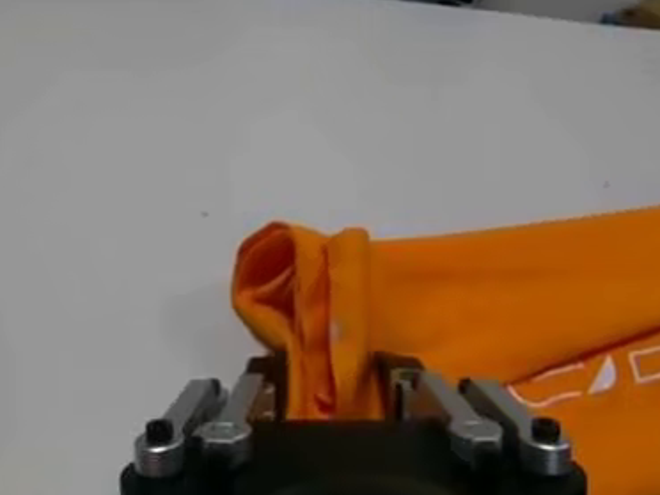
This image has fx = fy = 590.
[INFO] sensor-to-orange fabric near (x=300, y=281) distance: 23.0 centimeters.
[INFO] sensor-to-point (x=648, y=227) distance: 32.5 centimeters.
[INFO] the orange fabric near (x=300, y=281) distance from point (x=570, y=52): 52.7 centimeters.
